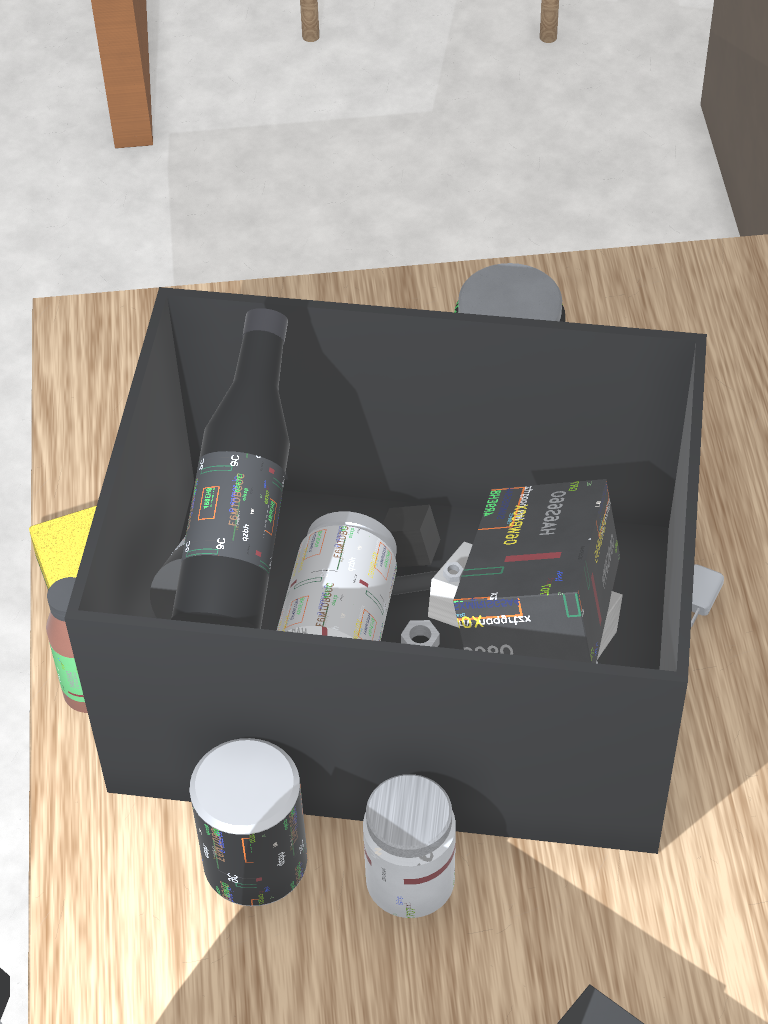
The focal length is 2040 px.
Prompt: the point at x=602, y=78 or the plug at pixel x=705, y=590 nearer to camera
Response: the plug at pixel x=705, y=590

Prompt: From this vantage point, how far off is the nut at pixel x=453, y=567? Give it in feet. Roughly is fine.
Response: 5 ft

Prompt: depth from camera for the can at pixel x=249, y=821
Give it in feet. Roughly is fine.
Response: 4 ft

